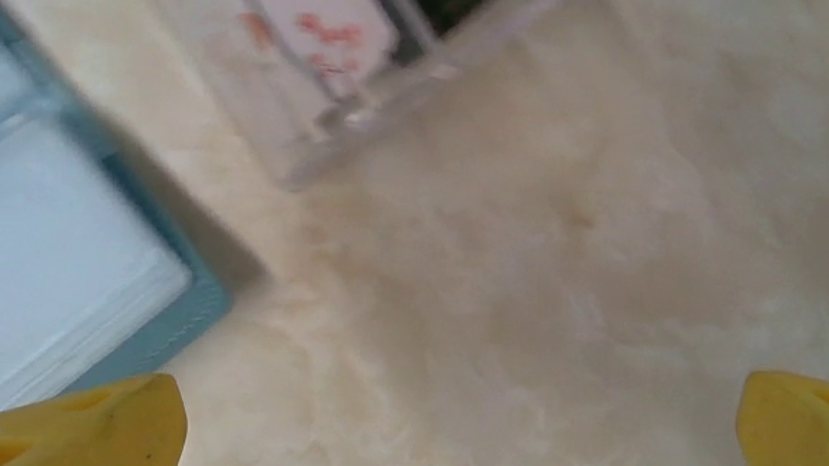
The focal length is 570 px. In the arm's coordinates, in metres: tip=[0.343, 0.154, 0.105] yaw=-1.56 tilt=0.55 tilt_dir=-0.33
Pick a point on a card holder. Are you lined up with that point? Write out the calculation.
Card holder: pixel (86, 283)
Going straight down, the gripper lands at: (401, 314)
Error right in the picture ≈ -0.095 m
Error up in the picture ≈ 0.013 m
Picture right, in the arm's axes = (cos(yaw), sin(yaw)) = (cos(-1.56), sin(-1.56)) = (0.011, -1.000)
Picture up, in the arm's axes = (-sin(yaw), cos(yaw)) = (1.000, 0.011)
Move = error right × picture right + error up × picture up = -0.095 × (0.011, -1.000) + 0.013 × (1.000, 0.011) = (0.012, 0.095) m
Goal = tip + move = (0.343, 0.154) + (0.012, 0.095) = (0.355, 0.249) m
Distance to move = √(0.012² + 0.095²) = 0.096 m
Lined up (within 0.02 m)? 0.096 ≥ 0.02, so no
